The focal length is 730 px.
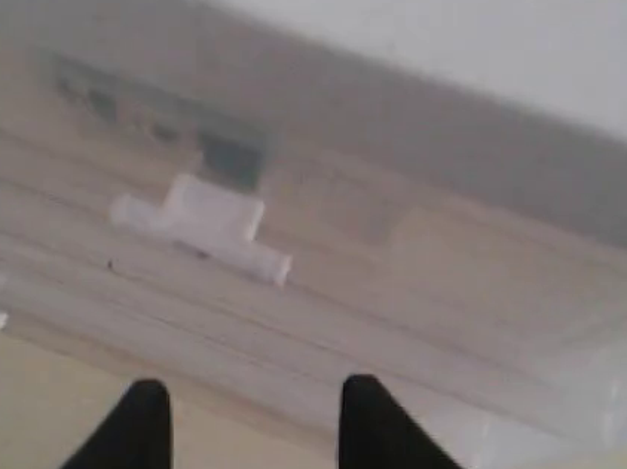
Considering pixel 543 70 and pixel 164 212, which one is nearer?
pixel 543 70

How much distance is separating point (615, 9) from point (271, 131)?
0.036m

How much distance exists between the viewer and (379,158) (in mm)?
80

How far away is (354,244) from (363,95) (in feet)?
0.198

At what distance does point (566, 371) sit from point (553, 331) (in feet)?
0.060

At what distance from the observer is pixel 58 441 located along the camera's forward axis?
10.31 inches

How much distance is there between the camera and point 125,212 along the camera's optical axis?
0.385ft

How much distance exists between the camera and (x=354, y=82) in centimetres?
7.2

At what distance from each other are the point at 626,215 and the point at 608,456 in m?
0.241

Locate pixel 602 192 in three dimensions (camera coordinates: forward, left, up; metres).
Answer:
(0.074, -0.028, 0.004)

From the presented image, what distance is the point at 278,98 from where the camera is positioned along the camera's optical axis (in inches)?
3.03

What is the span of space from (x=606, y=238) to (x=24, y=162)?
113 millimetres

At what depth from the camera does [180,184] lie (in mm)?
119

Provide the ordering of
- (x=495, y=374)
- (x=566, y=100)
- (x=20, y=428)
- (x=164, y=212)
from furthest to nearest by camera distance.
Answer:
(x=20, y=428) → (x=495, y=374) → (x=164, y=212) → (x=566, y=100)

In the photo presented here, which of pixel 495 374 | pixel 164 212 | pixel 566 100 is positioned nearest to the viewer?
pixel 566 100

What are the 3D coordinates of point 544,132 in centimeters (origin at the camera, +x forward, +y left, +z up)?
(7.0, -2.1, 0.9)

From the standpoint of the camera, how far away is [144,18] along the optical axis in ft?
0.239

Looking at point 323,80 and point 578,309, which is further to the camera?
point 578,309

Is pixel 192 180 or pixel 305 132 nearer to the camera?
pixel 305 132

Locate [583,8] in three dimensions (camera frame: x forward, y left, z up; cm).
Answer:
(7.2, -2.6, 2.2)

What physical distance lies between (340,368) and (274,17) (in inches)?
5.44

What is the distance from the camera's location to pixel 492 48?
2.77 inches

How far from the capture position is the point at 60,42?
0.080 m
